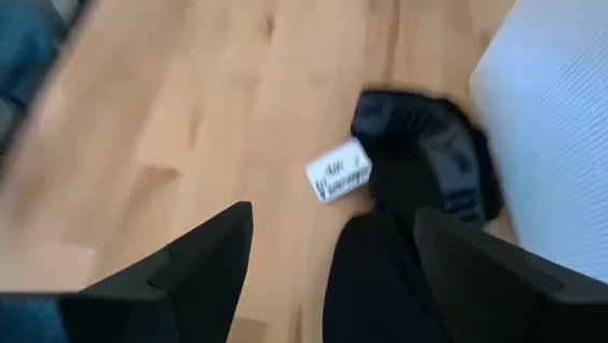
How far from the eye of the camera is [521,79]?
26.2 cm

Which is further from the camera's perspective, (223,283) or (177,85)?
(177,85)

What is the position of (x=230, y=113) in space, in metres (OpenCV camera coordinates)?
(-0.068, -0.054, 0.320)

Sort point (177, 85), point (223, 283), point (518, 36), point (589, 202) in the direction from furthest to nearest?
point (177, 85)
point (518, 36)
point (589, 202)
point (223, 283)

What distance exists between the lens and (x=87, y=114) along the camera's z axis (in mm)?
307

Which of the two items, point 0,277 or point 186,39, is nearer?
point 0,277

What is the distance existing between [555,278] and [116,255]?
275mm

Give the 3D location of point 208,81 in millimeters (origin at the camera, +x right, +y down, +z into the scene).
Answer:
(-93, -86, 332)

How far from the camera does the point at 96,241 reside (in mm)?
263

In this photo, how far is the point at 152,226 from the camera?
27.1 centimetres

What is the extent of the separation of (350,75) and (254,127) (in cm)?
11.3

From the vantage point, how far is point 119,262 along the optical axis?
0.846 feet

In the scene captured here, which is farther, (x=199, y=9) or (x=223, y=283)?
(x=199, y=9)

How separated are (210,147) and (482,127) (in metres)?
0.248

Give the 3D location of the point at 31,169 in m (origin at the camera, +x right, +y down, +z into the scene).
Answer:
(-0.226, -0.001, 0.281)

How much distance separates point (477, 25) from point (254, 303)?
37.9cm

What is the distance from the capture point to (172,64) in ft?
1.108

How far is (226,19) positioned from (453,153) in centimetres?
27.0

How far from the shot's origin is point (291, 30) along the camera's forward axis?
36.8cm

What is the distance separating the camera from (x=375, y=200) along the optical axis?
0.938 feet

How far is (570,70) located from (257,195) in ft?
0.766

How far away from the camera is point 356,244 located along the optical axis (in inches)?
10.43

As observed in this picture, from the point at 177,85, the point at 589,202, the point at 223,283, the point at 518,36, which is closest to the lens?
the point at 223,283
